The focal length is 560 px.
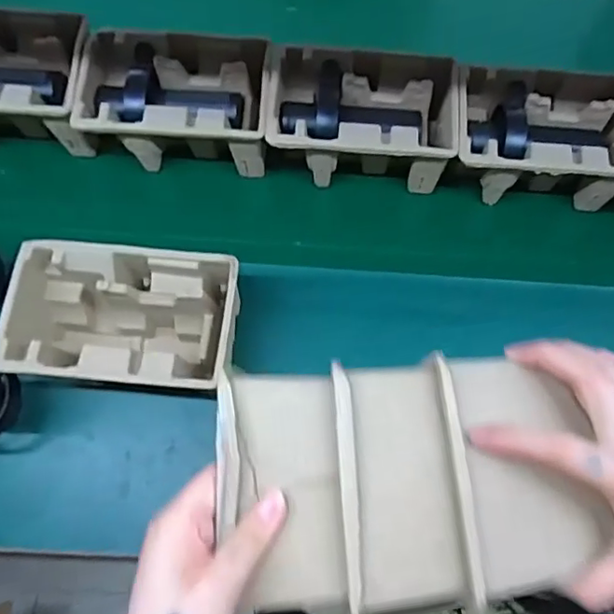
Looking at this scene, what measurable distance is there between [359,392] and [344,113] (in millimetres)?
520

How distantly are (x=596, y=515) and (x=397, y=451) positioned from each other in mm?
111

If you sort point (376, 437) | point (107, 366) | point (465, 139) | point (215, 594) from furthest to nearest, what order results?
point (465, 139) > point (107, 366) > point (376, 437) > point (215, 594)

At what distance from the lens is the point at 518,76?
673 mm

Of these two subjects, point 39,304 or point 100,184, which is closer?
point 39,304

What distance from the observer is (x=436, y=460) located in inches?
12.16

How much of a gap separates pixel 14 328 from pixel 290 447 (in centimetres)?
38.8

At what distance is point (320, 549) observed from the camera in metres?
0.31

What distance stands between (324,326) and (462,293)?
0.20m

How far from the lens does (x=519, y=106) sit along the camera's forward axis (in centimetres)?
68.4

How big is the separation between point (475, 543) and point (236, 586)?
12.9cm

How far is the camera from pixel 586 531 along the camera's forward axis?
0.28m

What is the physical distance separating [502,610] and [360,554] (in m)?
0.11

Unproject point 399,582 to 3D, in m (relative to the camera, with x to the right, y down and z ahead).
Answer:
(0.051, 0.152, 0.298)

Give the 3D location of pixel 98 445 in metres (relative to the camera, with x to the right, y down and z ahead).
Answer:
(-0.231, 0.155, 0.639)

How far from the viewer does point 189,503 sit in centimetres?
30.3

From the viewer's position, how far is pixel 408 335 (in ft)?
2.54

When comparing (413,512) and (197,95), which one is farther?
(197,95)

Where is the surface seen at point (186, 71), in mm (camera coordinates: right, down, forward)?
(-148, -292, 726)

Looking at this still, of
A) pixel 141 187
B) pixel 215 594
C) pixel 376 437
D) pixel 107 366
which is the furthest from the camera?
pixel 141 187

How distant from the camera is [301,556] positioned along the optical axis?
311 mm

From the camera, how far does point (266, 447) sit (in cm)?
32.6

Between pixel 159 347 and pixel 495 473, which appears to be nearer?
pixel 495 473
